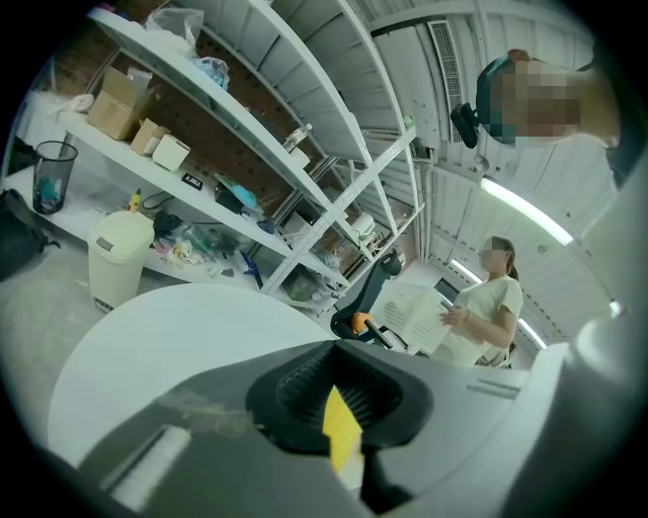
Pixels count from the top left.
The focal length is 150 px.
Input: Of point column 220, row 158 and point column 379, row 232, which sits deeper in the scene?
Output: point column 379, row 232
Input: Point column 246, row 197 and point column 275, row 232: which of them is farther from the lens?
Output: point column 275, row 232
Input: Need to know the nearer one: point column 368, row 248 or point column 433, row 239.
Output: point column 368, row 248
Input: How far would I have to move to get from point column 433, row 239 to point column 379, row 232 in a straight line in metres? Number only.
Output: 2.48
Input: What is the depth value of point column 418, row 186 in metres? Number only.
Output: 2.09
Input: Based on this photo, what's the distance between point column 246, row 197 and point column 220, row 158 in metres? Number only.
Output: 0.60
